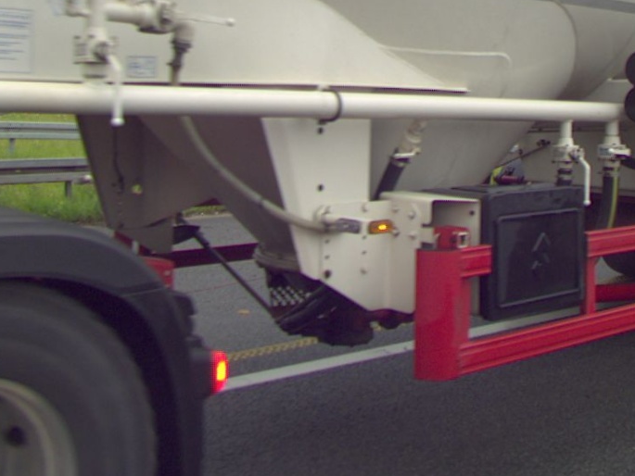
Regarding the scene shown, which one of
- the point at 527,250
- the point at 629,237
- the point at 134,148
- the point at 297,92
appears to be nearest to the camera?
the point at 297,92

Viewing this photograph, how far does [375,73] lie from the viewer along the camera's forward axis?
3.52 meters

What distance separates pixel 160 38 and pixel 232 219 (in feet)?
7.00

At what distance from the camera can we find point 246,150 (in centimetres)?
407

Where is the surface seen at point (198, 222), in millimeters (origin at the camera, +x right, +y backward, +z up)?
(-642, -5033, 84)

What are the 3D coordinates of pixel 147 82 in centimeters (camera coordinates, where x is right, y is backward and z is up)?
(-54, -291, 48)

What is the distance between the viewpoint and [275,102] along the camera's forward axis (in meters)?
3.10

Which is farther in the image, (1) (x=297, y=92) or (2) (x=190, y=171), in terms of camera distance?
(2) (x=190, y=171)

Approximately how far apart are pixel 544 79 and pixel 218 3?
1762 mm

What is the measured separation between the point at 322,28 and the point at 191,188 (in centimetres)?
179

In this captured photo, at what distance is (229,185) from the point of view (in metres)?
4.79

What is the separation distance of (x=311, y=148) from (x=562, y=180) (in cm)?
380

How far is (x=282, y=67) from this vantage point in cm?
338

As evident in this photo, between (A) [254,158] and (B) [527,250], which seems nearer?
(A) [254,158]

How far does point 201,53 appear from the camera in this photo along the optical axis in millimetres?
3371

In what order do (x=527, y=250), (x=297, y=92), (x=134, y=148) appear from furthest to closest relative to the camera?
(x=527, y=250) > (x=134, y=148) > (x=297, y=92)

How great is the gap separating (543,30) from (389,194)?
3.18ft

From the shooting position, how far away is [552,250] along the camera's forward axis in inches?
285

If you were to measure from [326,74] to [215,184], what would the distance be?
1.62 metres

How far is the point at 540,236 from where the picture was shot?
726 centimetres

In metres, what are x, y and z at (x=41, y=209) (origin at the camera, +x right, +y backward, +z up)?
(-1.14, -3.84, 0.11)

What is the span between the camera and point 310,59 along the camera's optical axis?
3.37 m

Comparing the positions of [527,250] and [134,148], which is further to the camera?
[527,250]
